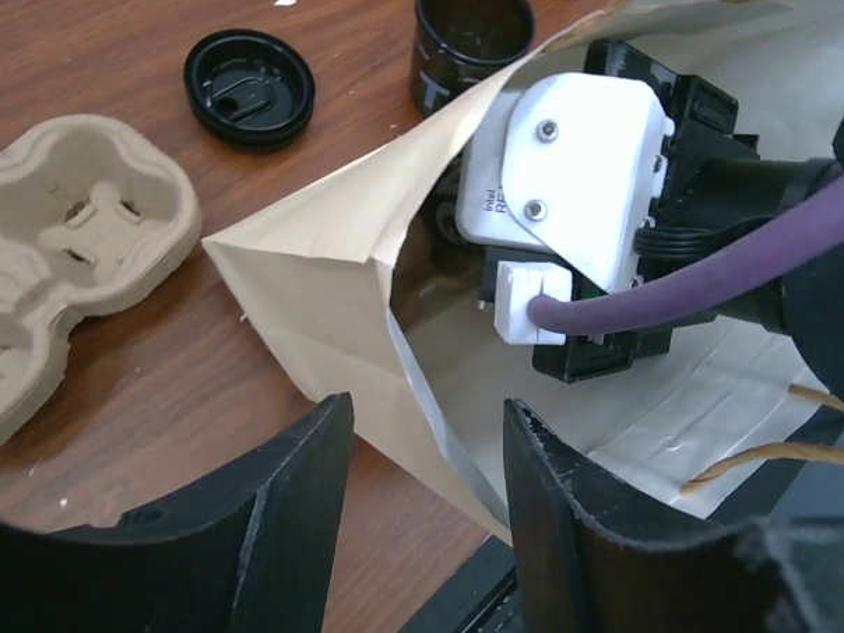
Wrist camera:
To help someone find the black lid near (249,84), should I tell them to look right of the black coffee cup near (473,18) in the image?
no

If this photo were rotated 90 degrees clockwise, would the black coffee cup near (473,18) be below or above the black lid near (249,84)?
below

